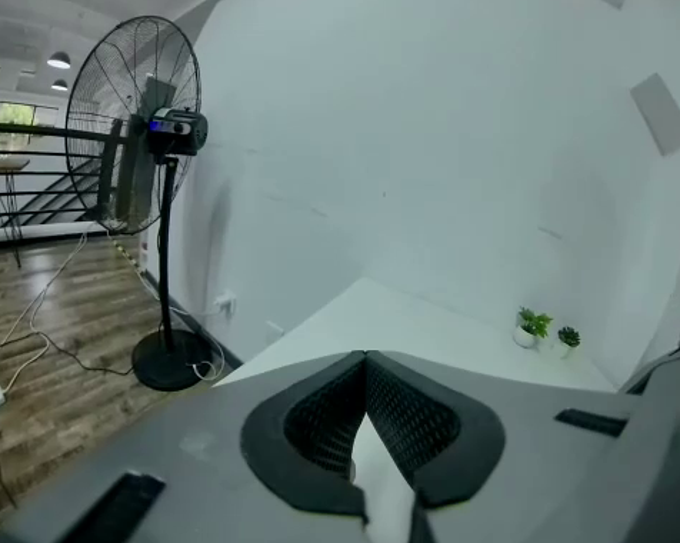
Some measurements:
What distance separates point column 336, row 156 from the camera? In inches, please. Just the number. 23.8
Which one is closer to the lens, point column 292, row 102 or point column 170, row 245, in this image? point column 292, row 102
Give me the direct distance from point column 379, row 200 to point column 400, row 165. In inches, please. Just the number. 4.6
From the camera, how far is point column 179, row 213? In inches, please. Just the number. 40.1
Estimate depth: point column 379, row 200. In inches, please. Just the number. 22.8
